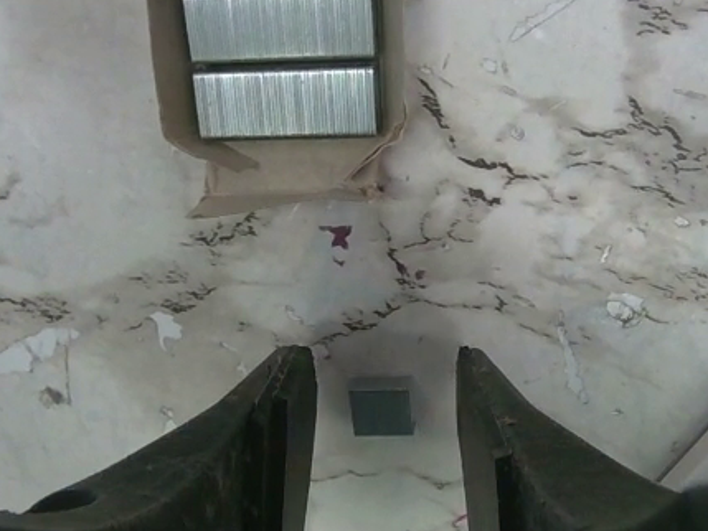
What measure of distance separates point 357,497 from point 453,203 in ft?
0.259

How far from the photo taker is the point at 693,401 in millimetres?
152

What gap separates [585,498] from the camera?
0.070m

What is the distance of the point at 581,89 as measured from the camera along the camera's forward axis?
0.132 meters

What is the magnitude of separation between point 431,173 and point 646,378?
65 millimetres

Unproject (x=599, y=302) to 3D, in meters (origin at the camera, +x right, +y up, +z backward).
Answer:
(0.052, -0.008, -0.147)

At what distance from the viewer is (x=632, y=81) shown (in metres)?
0.130

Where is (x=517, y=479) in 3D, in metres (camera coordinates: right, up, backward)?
(0.018, -0.024, -0.078)

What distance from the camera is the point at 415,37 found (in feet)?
0.439

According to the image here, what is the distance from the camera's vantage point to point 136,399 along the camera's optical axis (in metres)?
0.175

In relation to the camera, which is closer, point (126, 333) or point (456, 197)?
point (456, 197)

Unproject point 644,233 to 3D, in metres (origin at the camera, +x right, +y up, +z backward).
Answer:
(0.059, 0.007, -0.140)

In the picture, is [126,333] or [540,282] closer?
[540,282]

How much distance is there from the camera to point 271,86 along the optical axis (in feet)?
0.444

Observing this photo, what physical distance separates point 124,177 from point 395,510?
0.330 ft

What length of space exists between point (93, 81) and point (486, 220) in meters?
0.083

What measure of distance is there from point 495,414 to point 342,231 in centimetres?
6.1

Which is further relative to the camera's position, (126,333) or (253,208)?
(126,333)

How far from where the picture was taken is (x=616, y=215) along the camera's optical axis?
14.0cm

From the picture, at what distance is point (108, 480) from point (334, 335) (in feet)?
0.267

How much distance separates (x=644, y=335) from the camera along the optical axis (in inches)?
5.85
